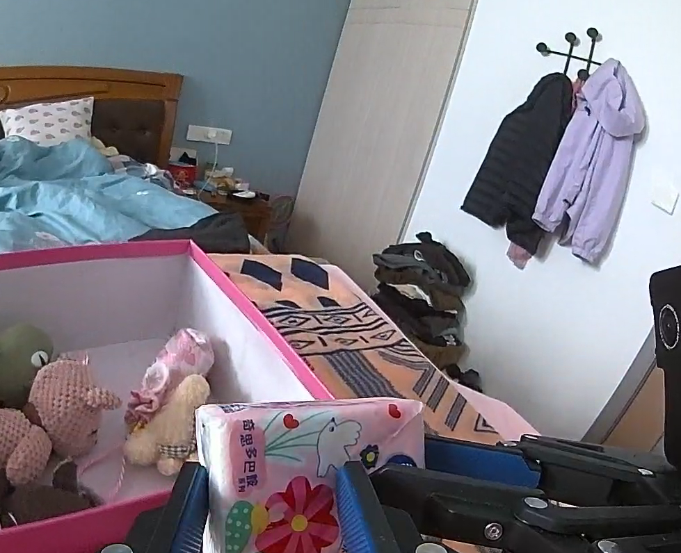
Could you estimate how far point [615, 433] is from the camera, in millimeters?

1220

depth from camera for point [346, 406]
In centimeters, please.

12.3

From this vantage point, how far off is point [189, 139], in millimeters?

2097

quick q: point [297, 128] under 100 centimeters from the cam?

Nope

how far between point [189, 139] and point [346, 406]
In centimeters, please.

226.0

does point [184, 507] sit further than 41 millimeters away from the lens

Yep

